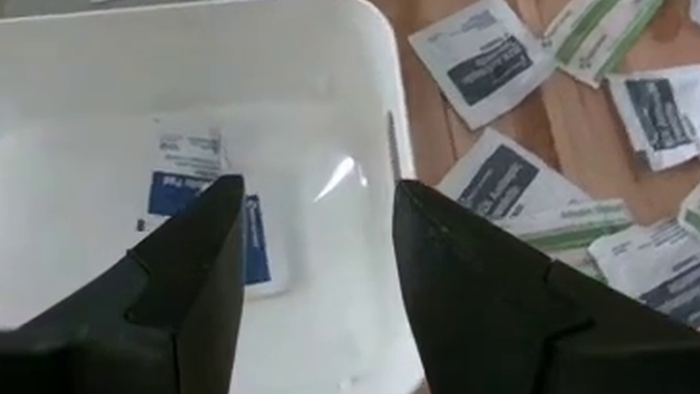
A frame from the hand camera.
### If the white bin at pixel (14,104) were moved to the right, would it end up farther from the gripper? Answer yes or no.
No

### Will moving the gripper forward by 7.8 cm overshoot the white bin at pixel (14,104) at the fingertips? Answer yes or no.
No

